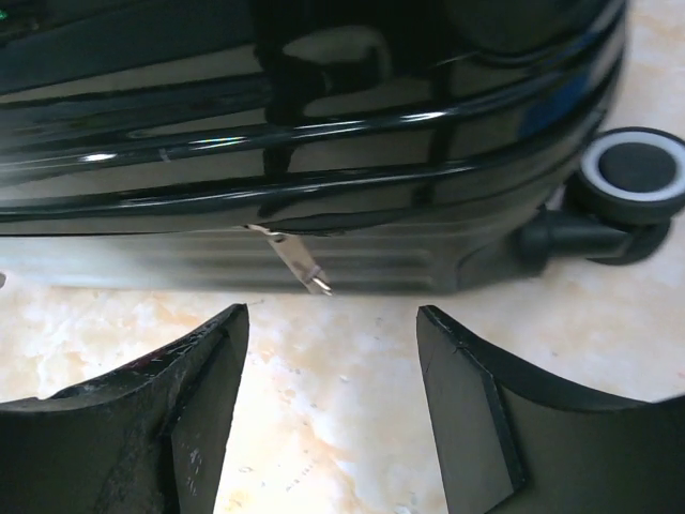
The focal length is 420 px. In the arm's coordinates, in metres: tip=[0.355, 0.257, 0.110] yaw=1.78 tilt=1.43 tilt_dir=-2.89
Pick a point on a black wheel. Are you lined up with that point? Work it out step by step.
Black wheel: at (628, 181)
Spot straight below the gripper: (372, 386)
Offset right in the image ≈ 0.132 m
Offset up in the image ≈ 0.072 m
Image right, in the arm's axes = (cos(yaw), sin(yaw)) = (cos(1.78), sin(1.78)) = (-0.208, 0.978)
Image up, in the arm's axes = (-sin(yaw), cos(yaw)) = (-0.978, -0.208)
Move = offset right × image right + offset up × image up = 0.132 × (-0.208, 0.978) + 0.072 × (-0.978, -0.208) = (-0.098, 0.114) m
New position = tip + move = (0.355, 0.257) + (-0.098, 0.114) = (0.257, 0.371) m
Length of the move = √((-0.098)² + 0.114²) = 0.150 m
Lined up (within 0.02 m)? 0.150 ≥ 0.02, so no
